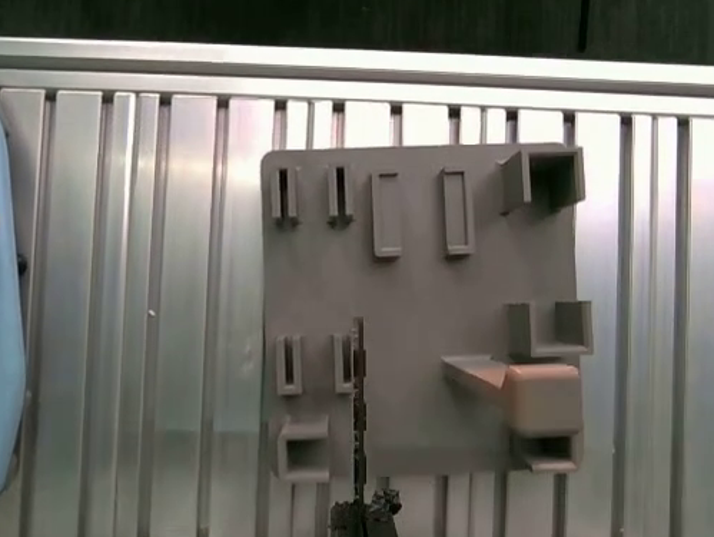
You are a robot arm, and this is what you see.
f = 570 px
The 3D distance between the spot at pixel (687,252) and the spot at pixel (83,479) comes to 0.436 meters.
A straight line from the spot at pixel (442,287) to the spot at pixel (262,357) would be 0.128 meters long.
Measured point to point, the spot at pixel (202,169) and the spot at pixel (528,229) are 0.222 meters apart.
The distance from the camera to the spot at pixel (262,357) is 0.375 meters.
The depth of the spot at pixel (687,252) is 0.398 meters.
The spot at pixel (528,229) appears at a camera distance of 0.385 meters.
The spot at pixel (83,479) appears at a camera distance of 0.363 meters.
